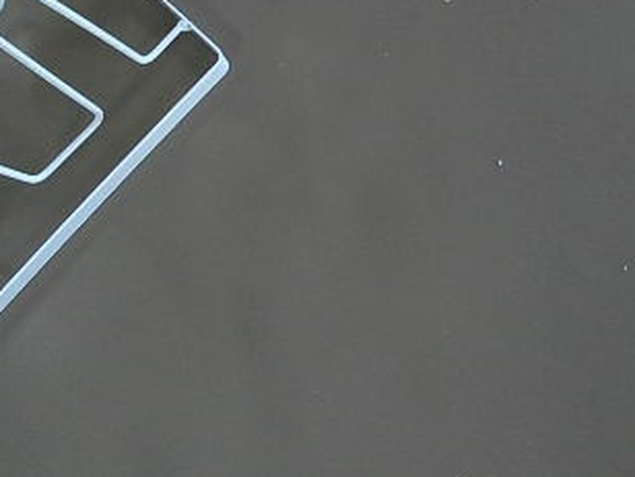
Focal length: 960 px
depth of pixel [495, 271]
~16.1 in
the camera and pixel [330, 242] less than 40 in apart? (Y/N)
Y
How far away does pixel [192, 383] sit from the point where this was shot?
~16.4 in
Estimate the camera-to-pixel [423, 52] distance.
~16.7 in
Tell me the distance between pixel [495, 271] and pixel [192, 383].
~5.4 in
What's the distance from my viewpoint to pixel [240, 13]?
~17.2 in
